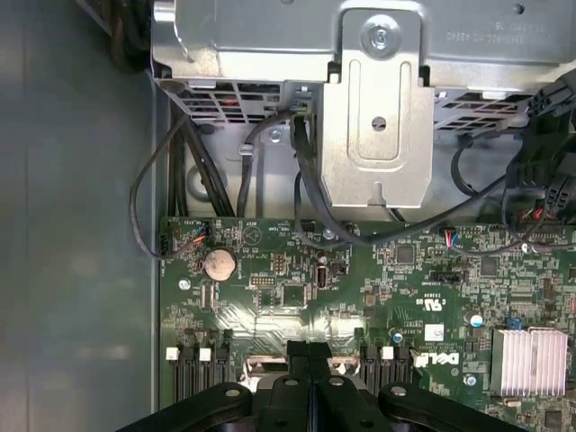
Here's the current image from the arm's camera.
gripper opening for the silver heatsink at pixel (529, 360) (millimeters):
49
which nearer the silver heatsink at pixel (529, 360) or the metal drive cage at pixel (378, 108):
metal drive cage
